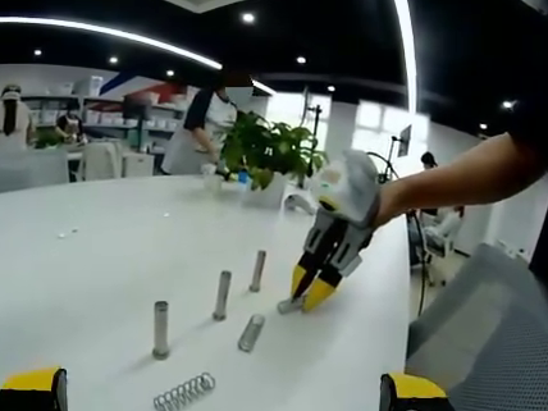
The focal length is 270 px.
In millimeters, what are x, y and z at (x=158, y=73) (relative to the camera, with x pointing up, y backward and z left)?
(2794, -4707, 2197)

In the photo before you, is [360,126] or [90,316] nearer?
[90,316]

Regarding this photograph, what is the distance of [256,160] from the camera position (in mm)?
899

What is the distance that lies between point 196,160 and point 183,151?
100 millimetres

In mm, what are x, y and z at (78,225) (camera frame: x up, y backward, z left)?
(-28, -457, 403)

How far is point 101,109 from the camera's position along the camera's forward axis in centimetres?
402.9

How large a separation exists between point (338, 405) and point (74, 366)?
0.235 metres

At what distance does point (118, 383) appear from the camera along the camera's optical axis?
154mm

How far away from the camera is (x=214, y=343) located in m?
0.237

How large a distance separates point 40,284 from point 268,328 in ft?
0.981

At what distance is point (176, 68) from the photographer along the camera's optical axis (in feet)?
16.032

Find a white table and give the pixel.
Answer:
(19, 278)

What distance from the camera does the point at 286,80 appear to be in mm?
5068

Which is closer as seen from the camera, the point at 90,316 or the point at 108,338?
the point at 108,338

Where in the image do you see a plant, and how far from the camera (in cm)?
[268, 151], 90.6 cm

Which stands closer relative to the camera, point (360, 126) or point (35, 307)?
point (35, 307)

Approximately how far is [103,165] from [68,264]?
8.452ft

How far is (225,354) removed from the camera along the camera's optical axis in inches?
8.90

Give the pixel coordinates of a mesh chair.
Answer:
(498, 356)

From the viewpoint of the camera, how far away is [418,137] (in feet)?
14.418
